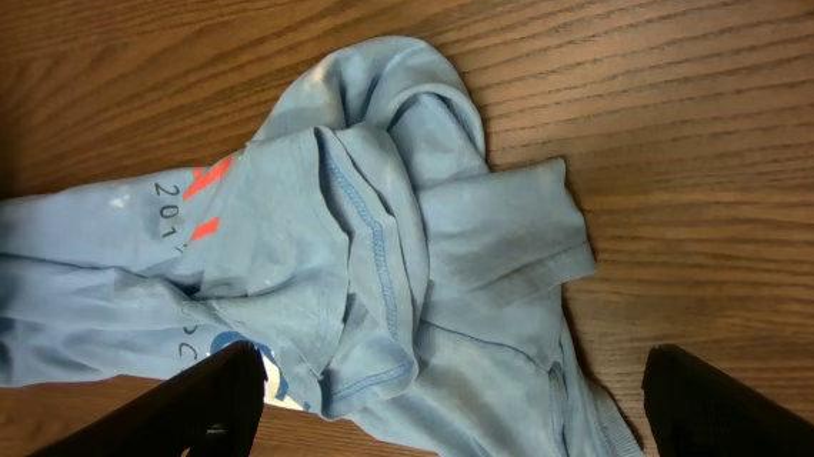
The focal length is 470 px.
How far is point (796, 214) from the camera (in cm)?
20.9
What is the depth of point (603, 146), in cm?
22.9
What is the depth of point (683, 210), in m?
0.22
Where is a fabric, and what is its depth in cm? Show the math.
Location: (344, 249)
Endpoints: (319, 64), (319, 414)
Size in pixels = 414 - 64 = 350 px
True size ≈ 18.9 cm
Distance from the camera = focal length × true size / size in pixels = 470 × 18.9 / 350 = 25.4 cm
